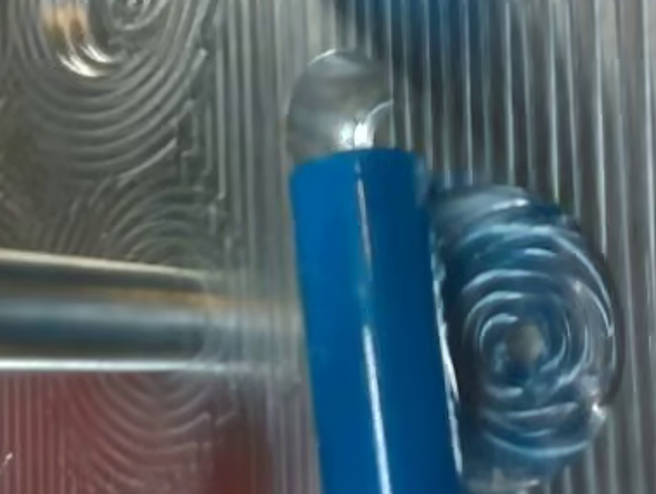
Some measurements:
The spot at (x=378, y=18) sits 6.0 in from the camera.
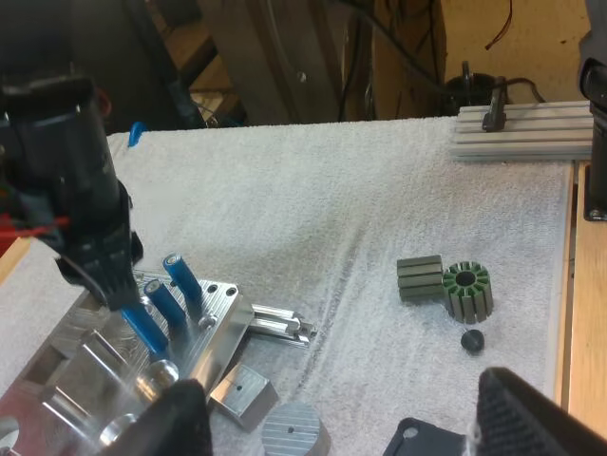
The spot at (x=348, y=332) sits 21.4 in from the camera.
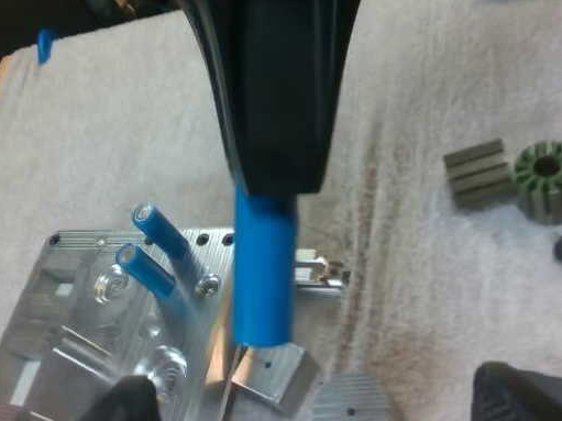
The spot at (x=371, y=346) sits 17.6 in from the camera.
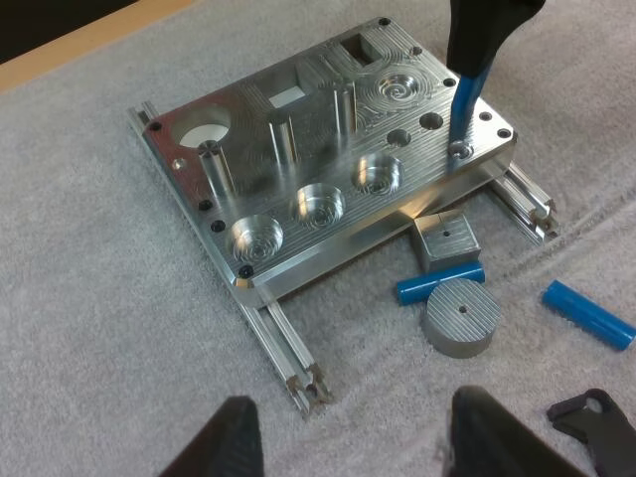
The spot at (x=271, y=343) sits 16.6 in from the camera.
